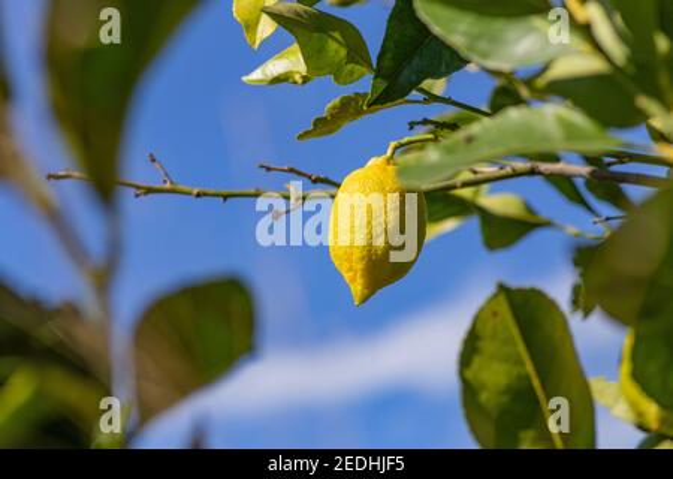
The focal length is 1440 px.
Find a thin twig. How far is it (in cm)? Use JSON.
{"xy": [447, 184], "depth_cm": 100.7}
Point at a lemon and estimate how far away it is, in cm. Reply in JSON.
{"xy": [376, 228], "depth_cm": 93.1}
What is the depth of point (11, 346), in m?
0.560
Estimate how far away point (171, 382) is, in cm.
57.1
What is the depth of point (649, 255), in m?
0.687
